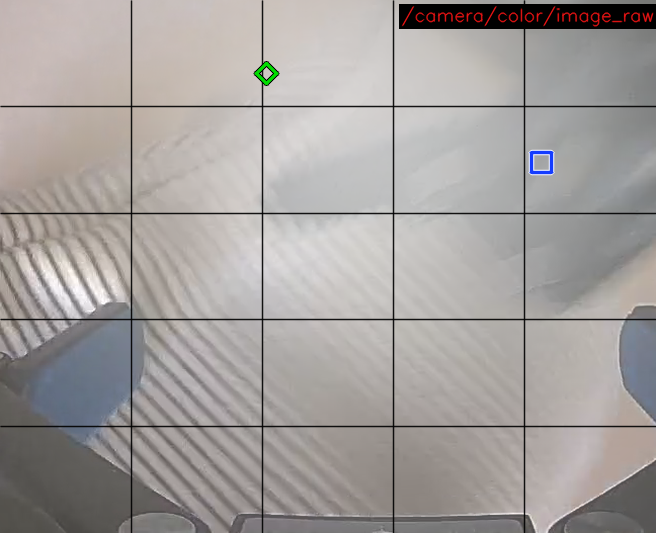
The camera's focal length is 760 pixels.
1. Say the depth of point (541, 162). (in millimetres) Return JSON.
{"result_mm": 126}
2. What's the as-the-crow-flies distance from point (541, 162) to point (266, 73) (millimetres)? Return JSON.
{"result_mm": 242}
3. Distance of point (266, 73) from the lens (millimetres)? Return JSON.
{"result_mm": 347}
